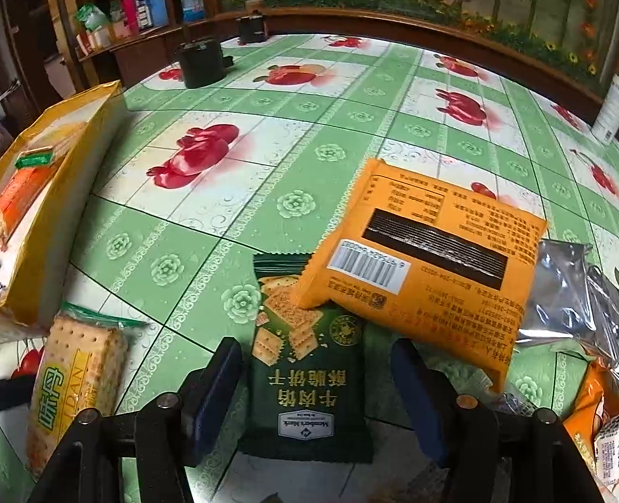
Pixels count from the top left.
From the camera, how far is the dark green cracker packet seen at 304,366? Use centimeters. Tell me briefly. The camera is 11 centimeters from the dark green cracker packet seen at 304,366.
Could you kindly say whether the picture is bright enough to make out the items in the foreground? Yes, the foreground is well lit and the items there are easy to make out.
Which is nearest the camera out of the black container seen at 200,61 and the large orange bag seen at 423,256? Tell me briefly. That's the large orange bag.
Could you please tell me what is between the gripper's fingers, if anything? A dark green packet with crackers pictured on it lies between the open fingers, though it isn't clear whether they are touching it.
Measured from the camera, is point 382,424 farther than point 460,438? Yep
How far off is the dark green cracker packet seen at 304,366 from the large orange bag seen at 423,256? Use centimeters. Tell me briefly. Looks like 6 centimeters.
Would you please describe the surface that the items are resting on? The items are on a table covered with a green and white checked tablecloth with red printed motifs.
